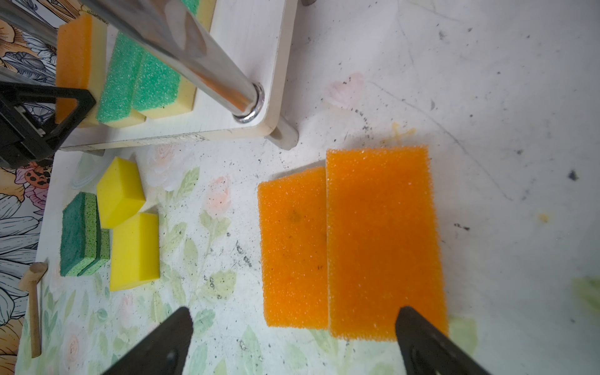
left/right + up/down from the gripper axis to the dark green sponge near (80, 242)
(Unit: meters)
Left: 0.332 m; down: 0.117 m.
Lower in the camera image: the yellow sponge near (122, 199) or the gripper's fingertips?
The gripper's fingertips.
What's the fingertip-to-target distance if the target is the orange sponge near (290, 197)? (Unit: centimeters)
About 10.1 cm.
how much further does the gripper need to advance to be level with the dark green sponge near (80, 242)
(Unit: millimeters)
About 206 mm.
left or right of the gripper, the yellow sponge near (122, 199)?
Left.
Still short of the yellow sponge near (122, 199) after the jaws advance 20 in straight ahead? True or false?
False.
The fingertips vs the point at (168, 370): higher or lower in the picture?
Higher.
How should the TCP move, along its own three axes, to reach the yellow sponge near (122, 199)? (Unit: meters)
Left: 0.249 m; down: 0.052 m; forward: 0.215 m.
